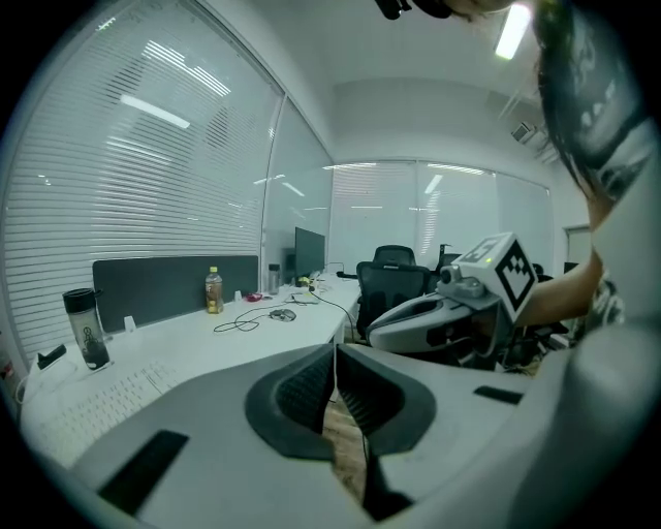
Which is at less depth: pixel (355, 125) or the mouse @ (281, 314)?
The mouse @ (281, 314)

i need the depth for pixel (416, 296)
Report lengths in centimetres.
101.7 cm

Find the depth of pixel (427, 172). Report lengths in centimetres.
171.3 cm

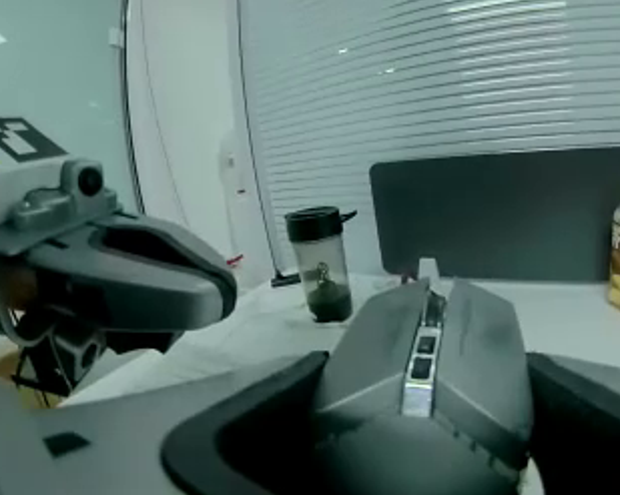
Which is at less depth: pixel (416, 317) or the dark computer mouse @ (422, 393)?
The dark computer mouse @ (422, 393)

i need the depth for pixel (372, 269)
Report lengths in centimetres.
70.5 cm

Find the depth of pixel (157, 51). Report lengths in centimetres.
169.7 cm

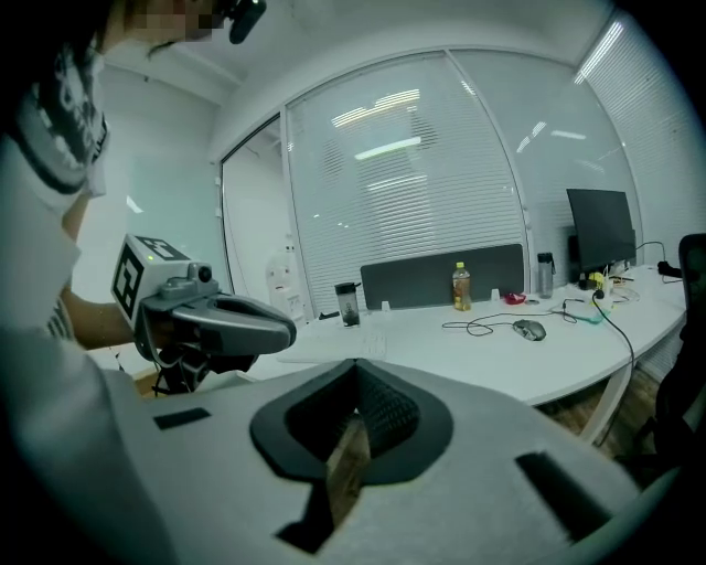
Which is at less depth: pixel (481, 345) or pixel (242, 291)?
Pixel (481, 345)

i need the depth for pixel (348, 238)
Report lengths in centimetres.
90.8 cm

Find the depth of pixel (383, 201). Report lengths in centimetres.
81.4 cm

